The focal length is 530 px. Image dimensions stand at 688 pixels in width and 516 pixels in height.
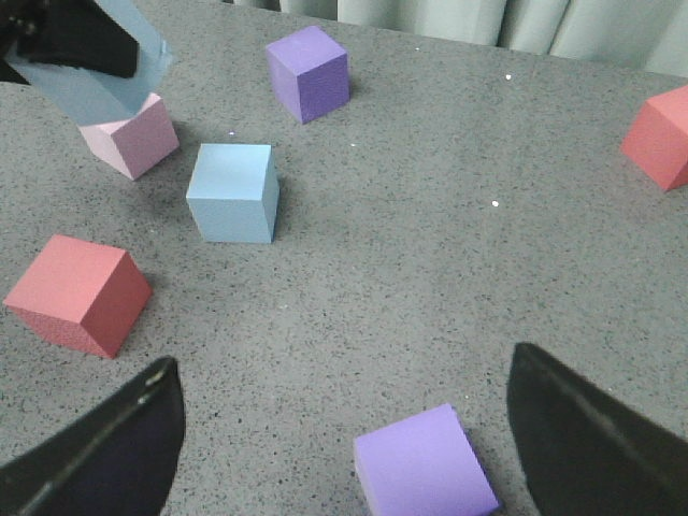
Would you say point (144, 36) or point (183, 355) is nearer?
point (144, 36)

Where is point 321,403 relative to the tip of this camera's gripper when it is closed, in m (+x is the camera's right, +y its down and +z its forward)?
(-0.016, 0.080, 0.259)

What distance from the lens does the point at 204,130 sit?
0.542 meters

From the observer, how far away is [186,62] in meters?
0.607

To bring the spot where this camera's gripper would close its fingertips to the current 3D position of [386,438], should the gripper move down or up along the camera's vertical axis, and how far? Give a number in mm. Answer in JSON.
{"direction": "down", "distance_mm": 77}

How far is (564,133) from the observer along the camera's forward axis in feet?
1.728

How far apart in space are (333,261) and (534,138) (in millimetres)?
244

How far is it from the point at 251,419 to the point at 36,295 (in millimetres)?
169

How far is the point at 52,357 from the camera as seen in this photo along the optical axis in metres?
0.400

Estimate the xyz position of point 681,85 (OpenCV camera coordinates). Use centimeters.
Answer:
(35.9, -16.9, 56.3)

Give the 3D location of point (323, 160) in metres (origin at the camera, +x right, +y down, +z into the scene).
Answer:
(-0.017, -0.083, 0.515)

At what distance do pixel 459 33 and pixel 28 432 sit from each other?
575mm

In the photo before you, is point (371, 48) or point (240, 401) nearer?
point (240, 401)

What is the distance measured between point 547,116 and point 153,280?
1.351ft

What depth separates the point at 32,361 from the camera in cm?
39.9

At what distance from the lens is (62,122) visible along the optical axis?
554 mm

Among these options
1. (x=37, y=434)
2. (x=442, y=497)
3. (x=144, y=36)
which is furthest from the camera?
(x=37, y=434)

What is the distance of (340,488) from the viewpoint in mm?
343

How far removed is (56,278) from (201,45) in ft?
1.196

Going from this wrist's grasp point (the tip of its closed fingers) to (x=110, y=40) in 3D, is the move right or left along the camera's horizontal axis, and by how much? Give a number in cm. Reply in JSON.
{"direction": "left", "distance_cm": 13.0}

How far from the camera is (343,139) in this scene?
53.1cm

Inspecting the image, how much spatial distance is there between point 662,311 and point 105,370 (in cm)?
42.4

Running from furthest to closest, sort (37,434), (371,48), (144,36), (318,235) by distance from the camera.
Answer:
(371,48) > (318,235) > (37,434) > (144,36)

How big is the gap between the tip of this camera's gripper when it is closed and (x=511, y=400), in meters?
0.033

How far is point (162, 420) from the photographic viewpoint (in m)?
0.100

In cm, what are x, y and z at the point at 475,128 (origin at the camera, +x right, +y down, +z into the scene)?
(13.6, -11.8, 53.5)

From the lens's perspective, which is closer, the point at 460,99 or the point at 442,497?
the point at 442,497
